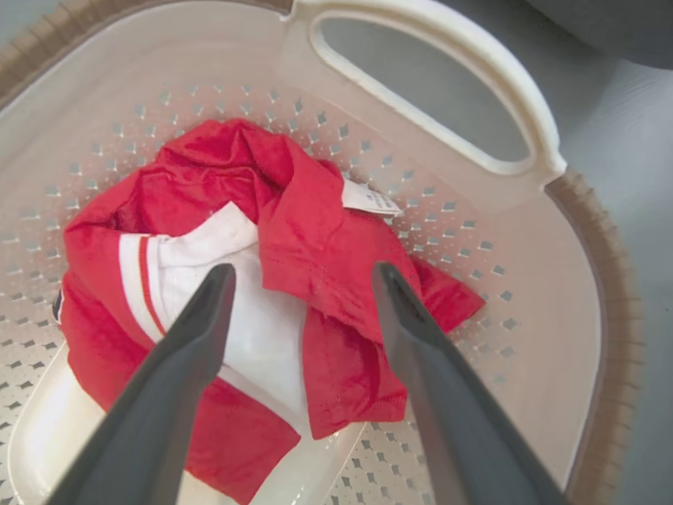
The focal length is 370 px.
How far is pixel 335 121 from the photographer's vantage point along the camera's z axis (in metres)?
0.171

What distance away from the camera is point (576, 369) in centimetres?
13.1

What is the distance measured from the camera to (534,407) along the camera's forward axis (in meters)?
0.139

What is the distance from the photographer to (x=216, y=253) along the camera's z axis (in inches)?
6.83

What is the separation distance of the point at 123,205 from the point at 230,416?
0.123 m

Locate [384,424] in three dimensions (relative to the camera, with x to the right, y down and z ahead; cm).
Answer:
(2.7, 9.7, 20.8)

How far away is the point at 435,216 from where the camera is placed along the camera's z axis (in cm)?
18.7

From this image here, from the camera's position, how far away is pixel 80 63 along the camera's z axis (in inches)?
5.11

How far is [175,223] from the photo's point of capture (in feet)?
0.583

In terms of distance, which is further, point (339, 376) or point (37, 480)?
point (37, 480)

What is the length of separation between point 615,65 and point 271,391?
0.436 m

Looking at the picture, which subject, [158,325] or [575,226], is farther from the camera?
[158,325]

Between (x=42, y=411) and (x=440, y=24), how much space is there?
0.962 ft

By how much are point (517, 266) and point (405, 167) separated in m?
0.066

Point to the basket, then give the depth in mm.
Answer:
(613, 287), 126 mm

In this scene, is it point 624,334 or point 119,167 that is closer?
point 624,334

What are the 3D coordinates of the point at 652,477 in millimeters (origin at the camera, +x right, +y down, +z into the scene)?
(269, 191, 311)

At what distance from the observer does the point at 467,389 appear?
0.065 metres

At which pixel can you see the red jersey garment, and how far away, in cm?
(316, 229), 17.0 cm
